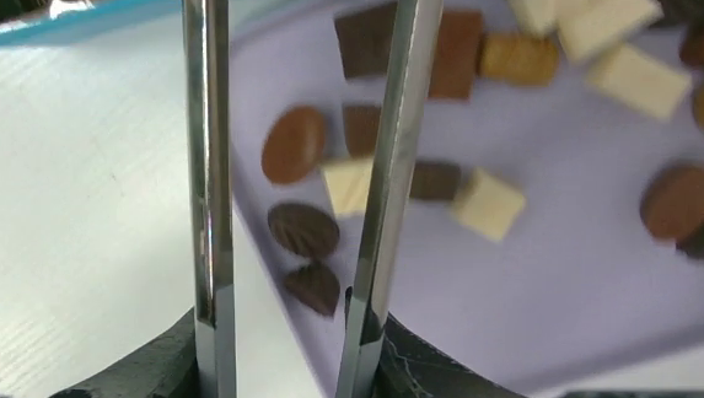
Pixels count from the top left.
pixel (x=565, y=100) depth = 10 inches.
3D distance between pixel (x=496, y=109) and pixel (x=177, y=66) = 6 inches.
closer to viewer pixel (x=366, y=63) vs pixel (x=430, y=7) = Pixel (x=430, y=7).
pixel (x=496, y=109) depth estimate = 10 inches.
depth of pixel (x=4, y=304) = 11 inches.
range to pixel (x=671, y=4) = 9 inches.
estimated depth of pixel (x=177, y=66) = 9 inches.
